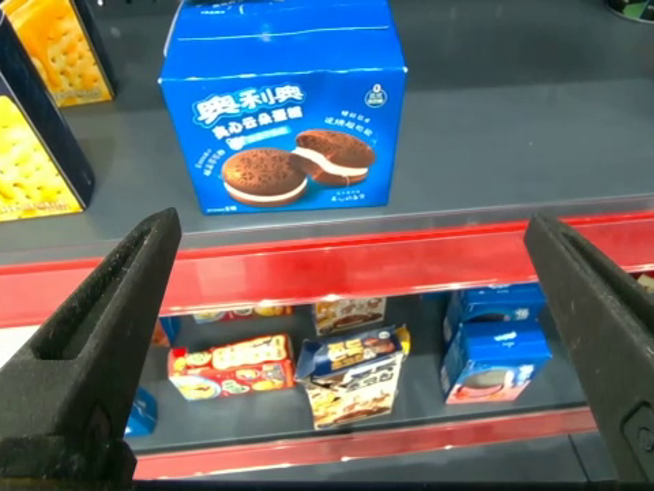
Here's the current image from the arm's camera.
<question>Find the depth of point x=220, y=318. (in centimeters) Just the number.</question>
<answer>66.5</answer>
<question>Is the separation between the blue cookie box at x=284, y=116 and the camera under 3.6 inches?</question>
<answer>No.</answer>
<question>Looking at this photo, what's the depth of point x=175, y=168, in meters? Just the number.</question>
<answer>0.298</answer>
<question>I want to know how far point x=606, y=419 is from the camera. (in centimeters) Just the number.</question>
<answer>9.0</answer>
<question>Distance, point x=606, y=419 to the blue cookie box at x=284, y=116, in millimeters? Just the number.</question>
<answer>183</answer>
